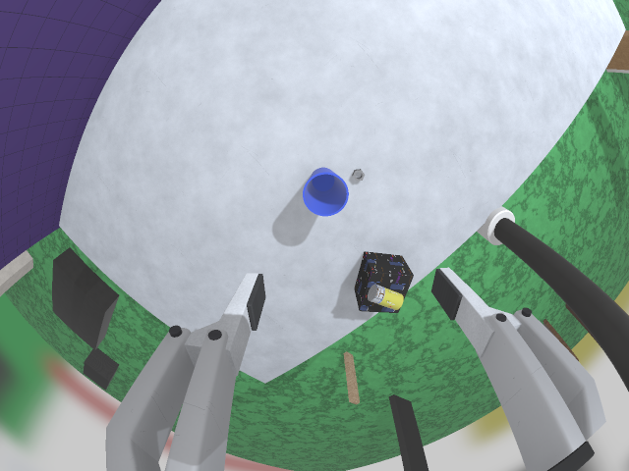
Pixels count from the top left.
The camera's distance to the nut located at (355, 172) comes out to 43 centimeters.
The estimated depth of the box located at (382, 276) from the camera is 44 centimeters.
The segment joining the battery located at (385, 297) and the cup located at (325, 192) has a length of 22 centimeters.
The camera's distance to the point at (220, 290) comes out to 55 centimeters.
The z-distance from the camera to the cup located at (325, 192) is 44 centimeters.
